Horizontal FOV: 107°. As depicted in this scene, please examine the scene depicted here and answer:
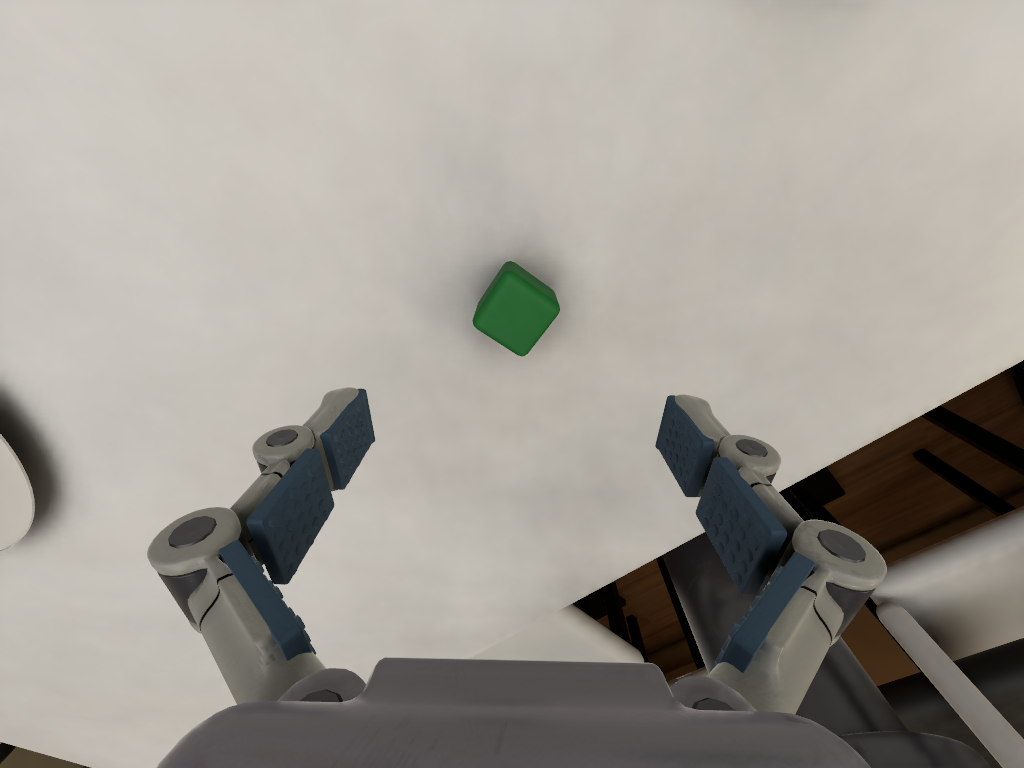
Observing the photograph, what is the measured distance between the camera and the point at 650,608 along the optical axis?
162.4cm

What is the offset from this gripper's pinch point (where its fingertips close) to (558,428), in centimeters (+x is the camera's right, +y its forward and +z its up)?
(3.4, 14.7, -2.2)

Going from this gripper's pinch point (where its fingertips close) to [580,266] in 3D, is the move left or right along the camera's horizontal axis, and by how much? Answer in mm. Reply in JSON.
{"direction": "right", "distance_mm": 40}

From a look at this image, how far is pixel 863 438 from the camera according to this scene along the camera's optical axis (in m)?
0.29

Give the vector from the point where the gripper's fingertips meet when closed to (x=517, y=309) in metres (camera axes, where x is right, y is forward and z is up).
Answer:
(0.002, 0.065, 0.052)

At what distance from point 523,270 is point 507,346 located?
46 mm

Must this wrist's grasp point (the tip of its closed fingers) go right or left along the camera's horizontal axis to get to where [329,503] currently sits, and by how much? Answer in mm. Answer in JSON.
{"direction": "left", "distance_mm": 55}

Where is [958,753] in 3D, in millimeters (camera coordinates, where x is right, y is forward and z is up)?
(263, 222, -218)

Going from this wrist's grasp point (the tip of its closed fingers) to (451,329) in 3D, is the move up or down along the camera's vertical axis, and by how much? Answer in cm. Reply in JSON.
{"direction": "up", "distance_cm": 4.8}

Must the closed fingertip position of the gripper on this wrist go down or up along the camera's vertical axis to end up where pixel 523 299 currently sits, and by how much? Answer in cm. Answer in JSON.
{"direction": "up", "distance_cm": 5.7}

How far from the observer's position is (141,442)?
11.66 inches

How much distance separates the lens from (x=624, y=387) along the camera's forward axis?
269mm

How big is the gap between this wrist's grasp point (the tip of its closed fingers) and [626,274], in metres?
0.14

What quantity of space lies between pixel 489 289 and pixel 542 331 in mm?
39

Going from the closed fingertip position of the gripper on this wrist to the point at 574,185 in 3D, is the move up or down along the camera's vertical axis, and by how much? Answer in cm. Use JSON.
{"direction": "up", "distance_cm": 12.2}

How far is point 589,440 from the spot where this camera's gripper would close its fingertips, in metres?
0.17

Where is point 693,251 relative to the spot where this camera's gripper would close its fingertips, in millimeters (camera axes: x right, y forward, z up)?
(107, 86, 91)

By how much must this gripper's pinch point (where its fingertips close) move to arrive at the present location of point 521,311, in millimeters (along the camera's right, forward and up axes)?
(4, 65, 51)

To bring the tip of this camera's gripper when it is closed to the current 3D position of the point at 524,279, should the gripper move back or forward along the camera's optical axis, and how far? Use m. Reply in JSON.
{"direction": "forward", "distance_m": 0.062}

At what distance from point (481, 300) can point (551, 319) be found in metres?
0.04
